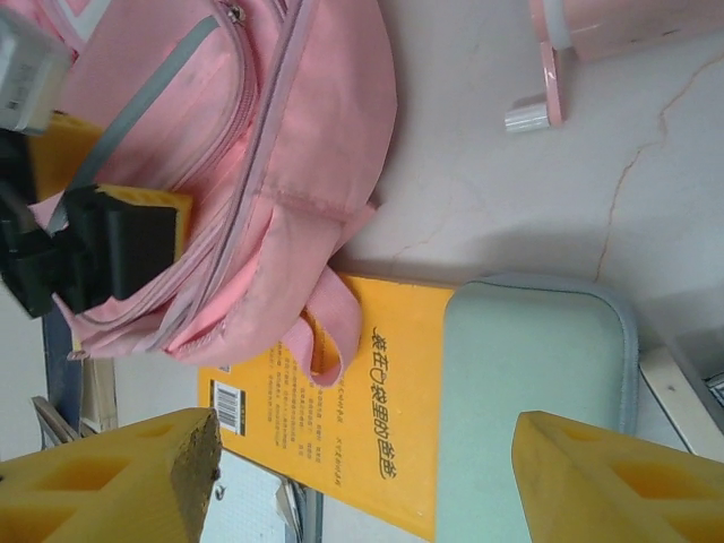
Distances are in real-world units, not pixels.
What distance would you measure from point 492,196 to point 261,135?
4.55 inches

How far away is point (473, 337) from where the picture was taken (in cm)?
18.9

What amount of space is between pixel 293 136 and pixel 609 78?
0.14 metres

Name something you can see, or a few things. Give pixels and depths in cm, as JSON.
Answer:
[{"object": "yellow book", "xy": [385, 396], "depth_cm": 24.8}, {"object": "mint case", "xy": [532, 396], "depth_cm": 17.7}, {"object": "bag", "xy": [283, 136], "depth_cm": 19.9}]

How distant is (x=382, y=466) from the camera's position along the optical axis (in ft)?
0.83

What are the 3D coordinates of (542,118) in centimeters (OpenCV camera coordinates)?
(8.6, -7.2, 20.8)

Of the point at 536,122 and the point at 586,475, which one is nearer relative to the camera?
the point at 586,475

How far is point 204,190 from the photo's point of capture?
0.25 m

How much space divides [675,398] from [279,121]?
189 mm

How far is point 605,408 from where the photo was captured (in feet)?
0.54

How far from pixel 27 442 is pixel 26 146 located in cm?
50.4

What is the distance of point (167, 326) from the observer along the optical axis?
239 mm

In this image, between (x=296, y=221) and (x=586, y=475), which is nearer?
(x=586, y=475)

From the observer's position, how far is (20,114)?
0.19m

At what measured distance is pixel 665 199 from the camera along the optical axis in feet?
0.60

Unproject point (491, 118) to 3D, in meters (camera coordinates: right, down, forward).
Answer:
(0.066, -0.077, 0.222)

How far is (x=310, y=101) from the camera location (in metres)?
0.20
